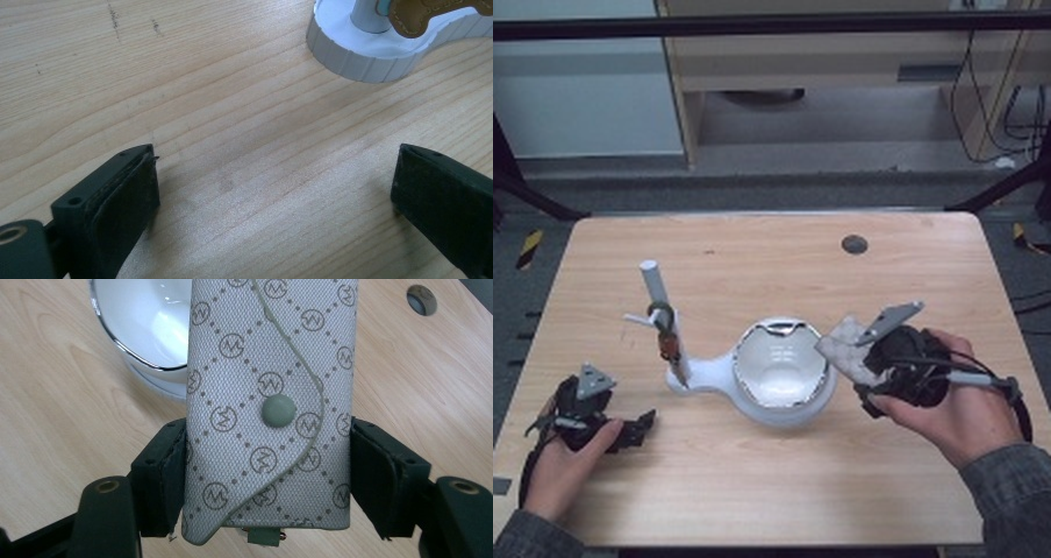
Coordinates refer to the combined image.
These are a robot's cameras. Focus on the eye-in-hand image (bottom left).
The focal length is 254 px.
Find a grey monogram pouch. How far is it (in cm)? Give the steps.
Pixel: (270, 404)
Opposite edges: (188, 409), (350, 414)
Span in the image = √((350 - 188)² + (414 - 409)²) = 162 px
Physical span ≈ 5.4 cm
Depth = focal length · physical span / span in the image = 254 · 5.4 / 162 = 8.5 cm
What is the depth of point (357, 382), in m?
0.29
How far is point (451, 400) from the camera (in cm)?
31.9
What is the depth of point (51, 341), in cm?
23.4
